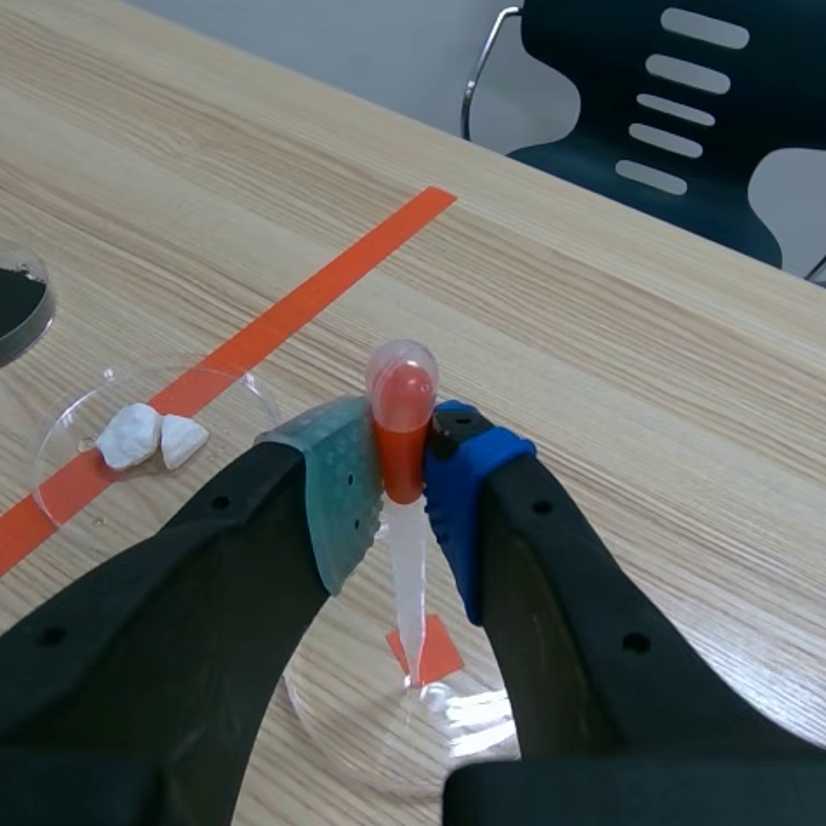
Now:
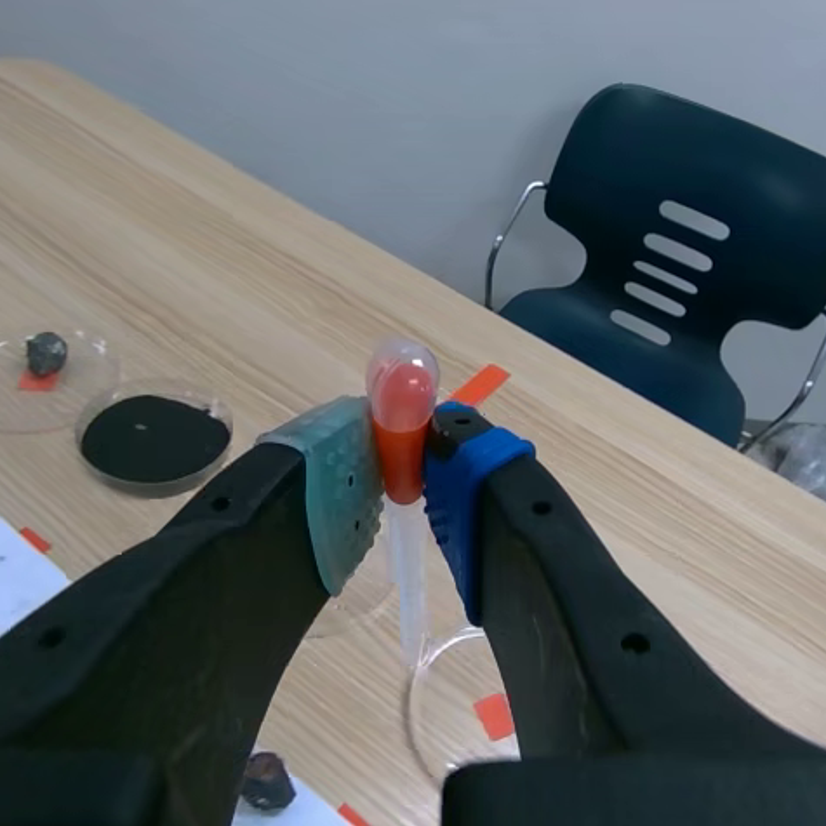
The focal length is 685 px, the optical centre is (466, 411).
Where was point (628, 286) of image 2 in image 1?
[633, 128]
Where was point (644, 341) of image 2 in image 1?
[656, 192]
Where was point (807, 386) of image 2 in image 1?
out of view
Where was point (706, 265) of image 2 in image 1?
[724, 85]
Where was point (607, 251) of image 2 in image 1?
[604, 87]
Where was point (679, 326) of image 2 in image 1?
[696, 169]
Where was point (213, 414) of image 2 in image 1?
[31, 275]
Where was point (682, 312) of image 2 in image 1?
[699, 151]
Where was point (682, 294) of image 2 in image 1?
[697, 129]
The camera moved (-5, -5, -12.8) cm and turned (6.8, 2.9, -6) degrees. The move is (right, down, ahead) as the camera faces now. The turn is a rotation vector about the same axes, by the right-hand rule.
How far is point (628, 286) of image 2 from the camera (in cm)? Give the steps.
In image 1: (633, 128)
Lens distortion: small
Corrected for the turn = (633, 128) rotated by (-6.8, -2.9, 6) degrees = (614, 238)
Parallax in y = 238 − 286 = -48 px
Pixels from centre = 238 − 411 = -173 px
Depth = (focal length × move down − pixels from centre × move ahead) / parallax = (685 × (-5) − (-173) × (-12.8)) / (-48) = (-3425 − 2214.4) / (-48) = -5639.4 / (-48) = 117.5 cm
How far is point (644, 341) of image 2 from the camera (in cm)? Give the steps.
In image 1: (656, 192)
Lens distortion: small
Corrected for the turn = (656, 192) rotated by (-6.8, -2.9, 6) degrees = (631, 299)
Parallax in y = 299 − 341 = -42 px
Pixels from centre = 299 − 411 = -112 px
Depth = (focal length × move down − pixels from centre × move ahead) / parallax = (685 × (-5) − (-112) × (-12.8)) / (-42) = (-3425 − 1433.6) / (-42) = -4858.6 / (-42) = 115.7 cm
